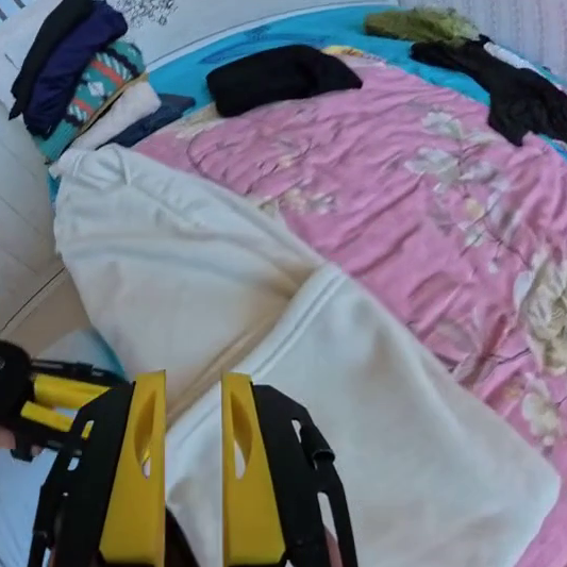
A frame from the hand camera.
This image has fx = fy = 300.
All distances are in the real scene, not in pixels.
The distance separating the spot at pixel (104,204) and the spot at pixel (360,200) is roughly 14.1 in.
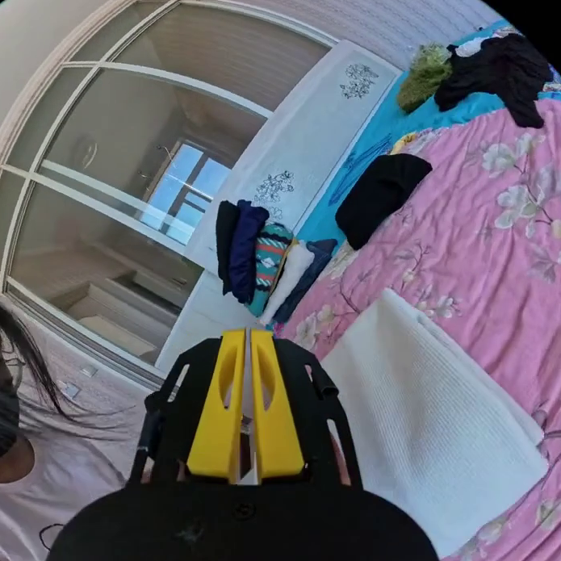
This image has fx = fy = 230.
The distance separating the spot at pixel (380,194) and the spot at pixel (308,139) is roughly 31.5 in.
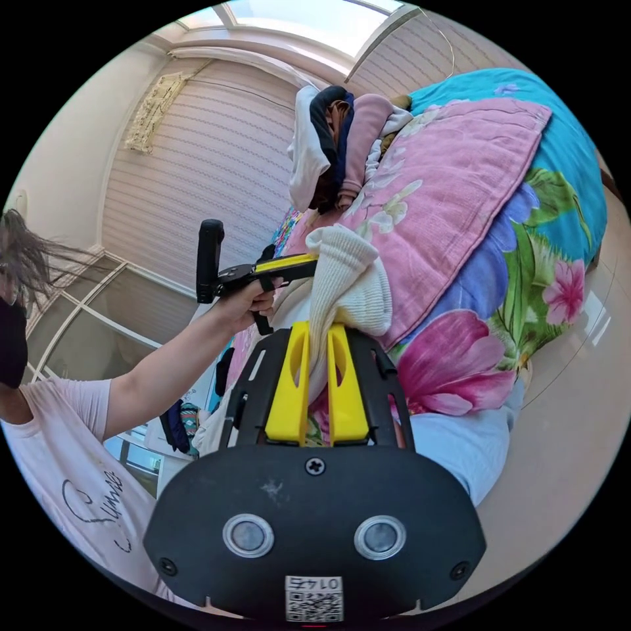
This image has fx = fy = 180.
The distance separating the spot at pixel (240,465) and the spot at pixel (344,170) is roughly 19.6 in.
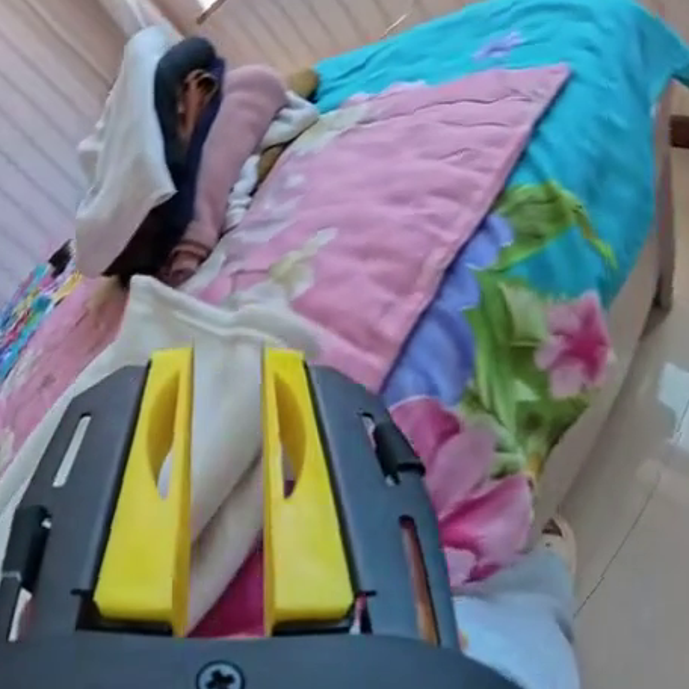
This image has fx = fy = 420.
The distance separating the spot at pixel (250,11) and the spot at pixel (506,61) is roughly 60.6 in.
